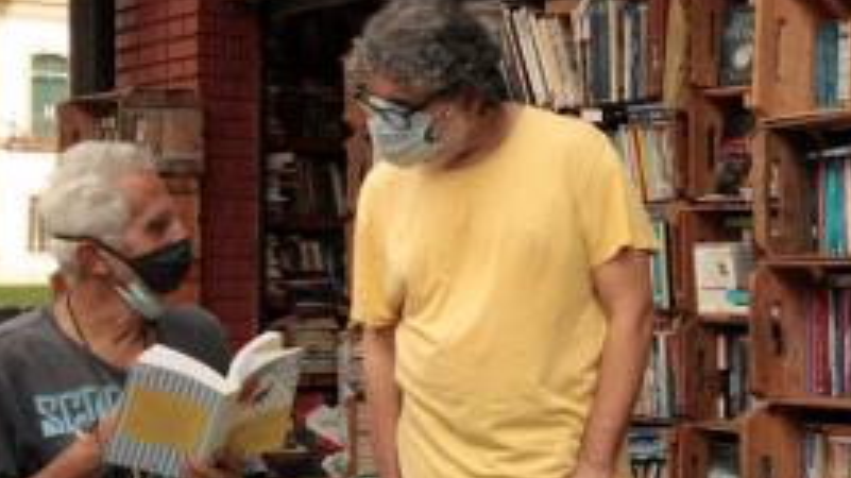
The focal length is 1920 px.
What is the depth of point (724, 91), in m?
6.070
